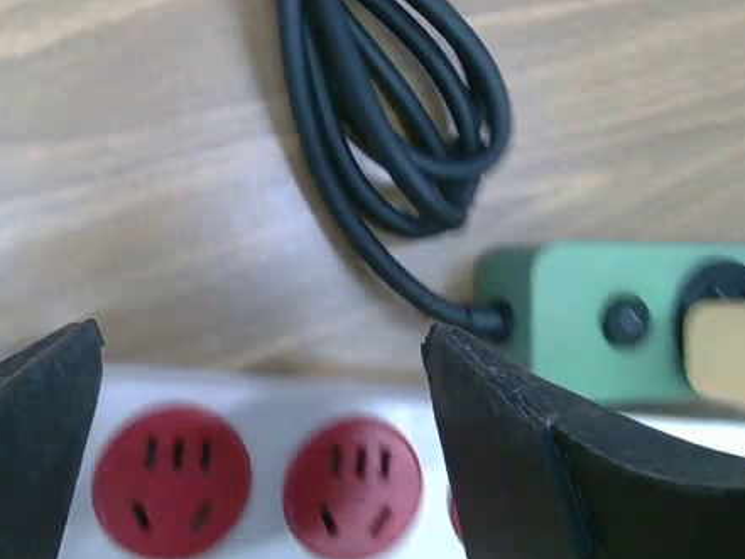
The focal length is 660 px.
Under 40 mm from my fingertips to the green power strip at (x=560, y=287)? Answer yes or no.
No
